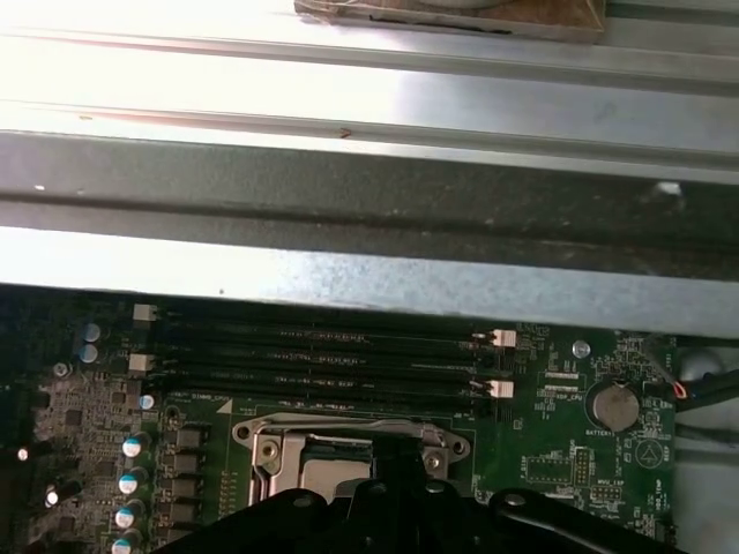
Query: Where in the image do you see the cpu, and how far from the camera (in meters)?
Result: (x=337, y=471), 0.190 m
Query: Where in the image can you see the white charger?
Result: I can't see the white charger here.
Query: What's the z-distance of pixel (x=239, y=377) from the camera, in meters? Tell me briefly.
Result: Measured from the camera, pixel (x=239, y=377) is 0.199 m away.
